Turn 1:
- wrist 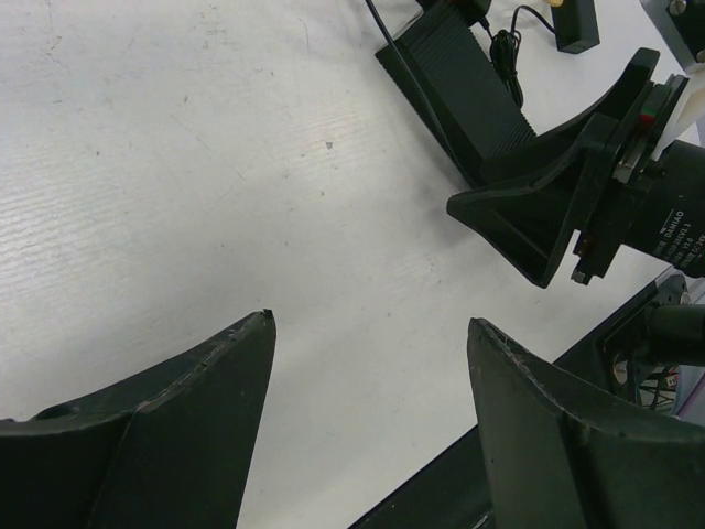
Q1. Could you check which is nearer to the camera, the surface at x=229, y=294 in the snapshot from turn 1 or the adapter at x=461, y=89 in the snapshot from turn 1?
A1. the surface at x=229, y=294 in the snapshot from turn 1

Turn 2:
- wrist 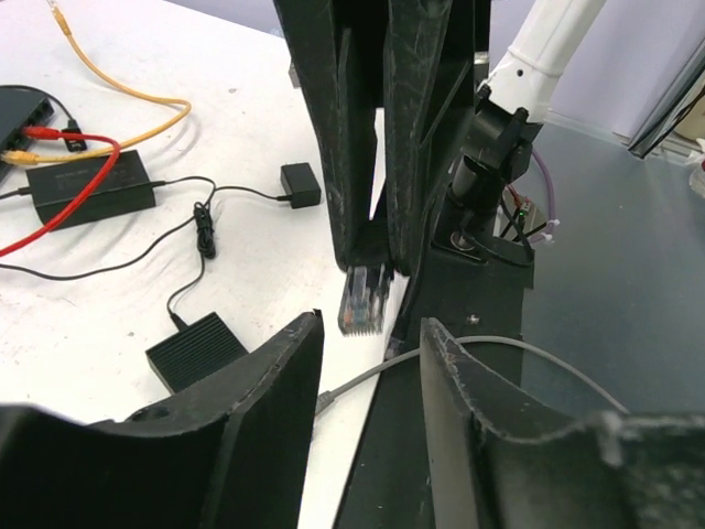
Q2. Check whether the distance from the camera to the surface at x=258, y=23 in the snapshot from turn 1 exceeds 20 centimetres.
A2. yes

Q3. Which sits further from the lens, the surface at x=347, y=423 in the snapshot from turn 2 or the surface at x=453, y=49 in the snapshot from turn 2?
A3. the surface at x=347, y=423 in the snapshot from turn 2

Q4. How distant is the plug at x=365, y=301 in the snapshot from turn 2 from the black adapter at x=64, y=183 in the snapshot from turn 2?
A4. about 46.5 centimetres

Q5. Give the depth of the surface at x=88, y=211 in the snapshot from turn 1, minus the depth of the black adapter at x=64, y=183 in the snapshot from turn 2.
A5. -25.9 centimetres

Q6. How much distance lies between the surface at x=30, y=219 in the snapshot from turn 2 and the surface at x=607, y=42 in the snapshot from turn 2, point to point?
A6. about 78.5 centimetres

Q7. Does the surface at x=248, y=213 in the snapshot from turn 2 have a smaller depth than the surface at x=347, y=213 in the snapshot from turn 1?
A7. no

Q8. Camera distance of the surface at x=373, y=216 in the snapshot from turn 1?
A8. about 31.1 centimetres

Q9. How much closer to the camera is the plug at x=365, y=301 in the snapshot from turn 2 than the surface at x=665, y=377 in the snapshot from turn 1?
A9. 36.2 centimetres

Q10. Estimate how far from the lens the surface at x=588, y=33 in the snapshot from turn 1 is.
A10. about 42.5 centimetres

